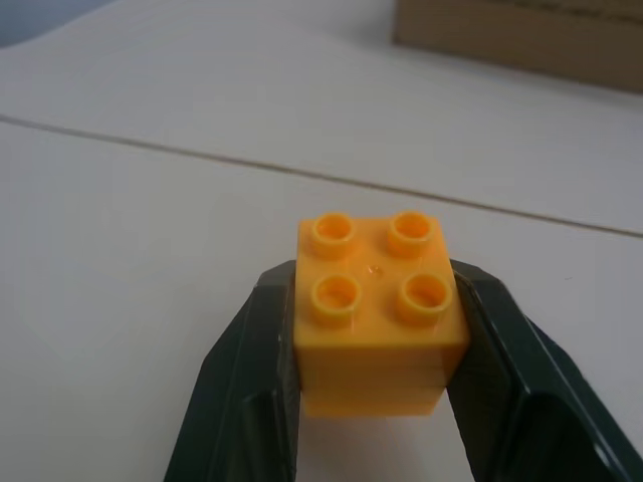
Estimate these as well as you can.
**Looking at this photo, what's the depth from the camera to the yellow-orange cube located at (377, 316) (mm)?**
About 73 mm from the camera.

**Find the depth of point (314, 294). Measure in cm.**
Its depth is about 7.1 cm.

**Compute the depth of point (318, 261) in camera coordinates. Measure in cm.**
I'd estimate 8.2 cm.

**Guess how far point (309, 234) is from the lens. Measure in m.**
0.087 m from the camera.

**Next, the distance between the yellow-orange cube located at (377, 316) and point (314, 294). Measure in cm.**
Somewhere around 1.2 cm.

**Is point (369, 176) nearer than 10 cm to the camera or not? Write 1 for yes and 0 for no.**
0

